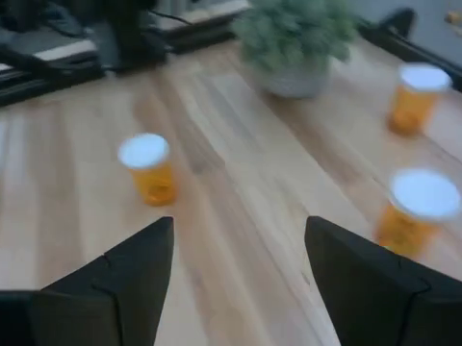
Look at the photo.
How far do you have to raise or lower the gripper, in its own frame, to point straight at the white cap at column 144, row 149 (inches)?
down: 1.0 inches
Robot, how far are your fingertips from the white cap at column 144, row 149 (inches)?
about 8.1 inches
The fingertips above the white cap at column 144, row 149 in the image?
no
